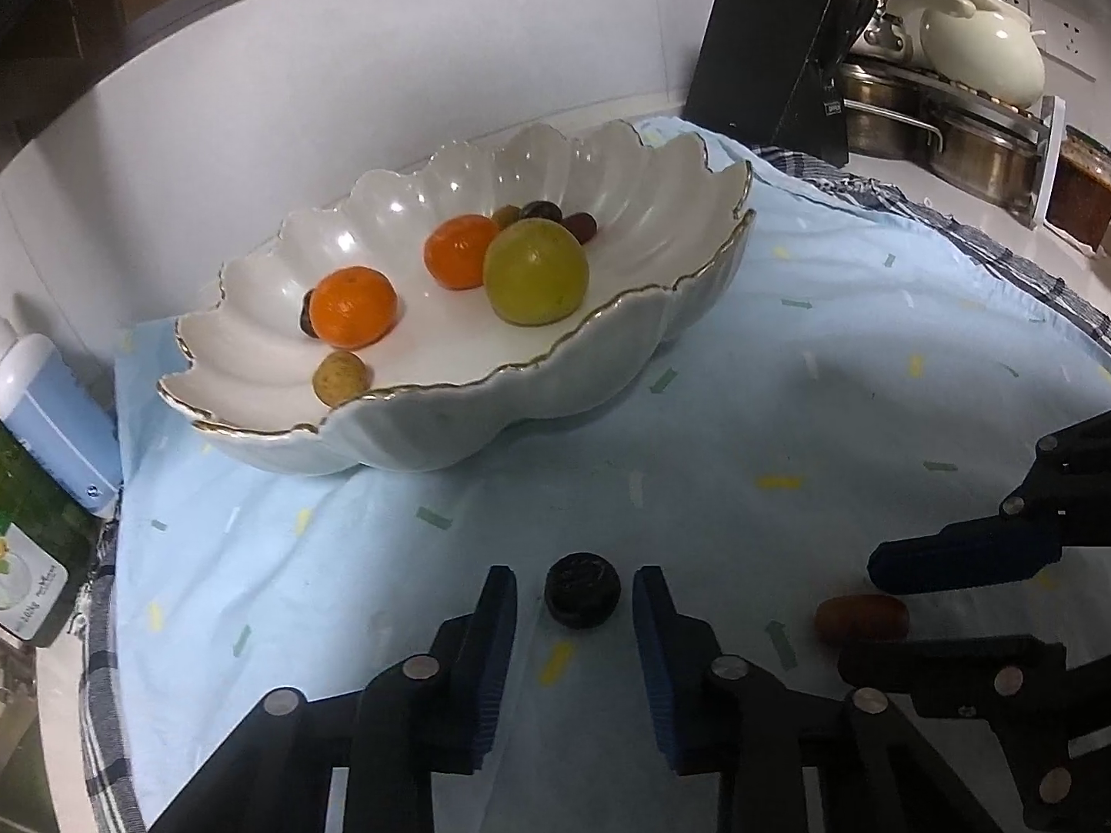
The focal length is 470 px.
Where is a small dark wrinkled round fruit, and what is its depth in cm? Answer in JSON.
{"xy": [582, 600], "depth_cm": 12.8}
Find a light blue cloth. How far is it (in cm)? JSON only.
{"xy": [849, 368], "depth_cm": 17.8}
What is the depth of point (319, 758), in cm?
6.0
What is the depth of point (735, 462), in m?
0.159
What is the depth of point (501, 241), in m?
0.191
